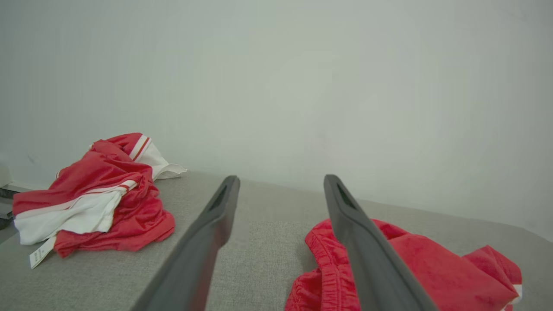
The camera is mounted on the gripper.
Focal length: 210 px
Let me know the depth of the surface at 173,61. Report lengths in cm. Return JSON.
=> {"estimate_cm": 52.4}
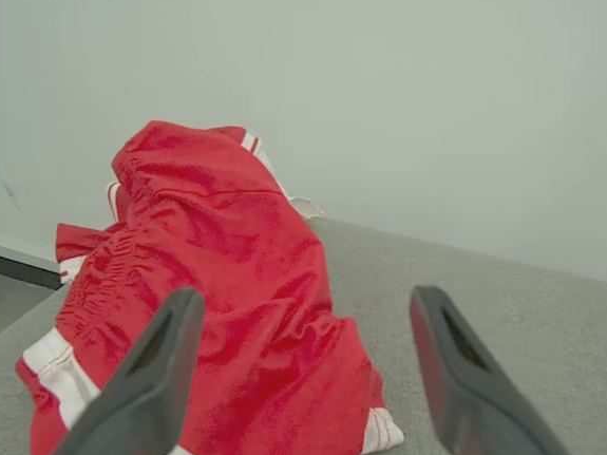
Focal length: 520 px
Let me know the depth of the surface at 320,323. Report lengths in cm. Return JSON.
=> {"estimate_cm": 24.9}
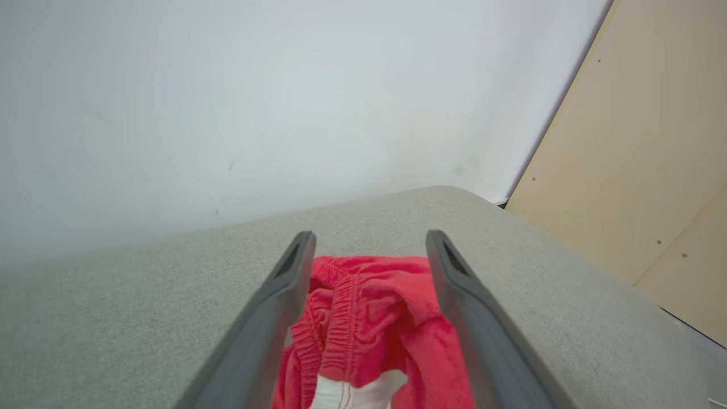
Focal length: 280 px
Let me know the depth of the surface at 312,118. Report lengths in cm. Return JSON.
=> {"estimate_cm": 50.4}
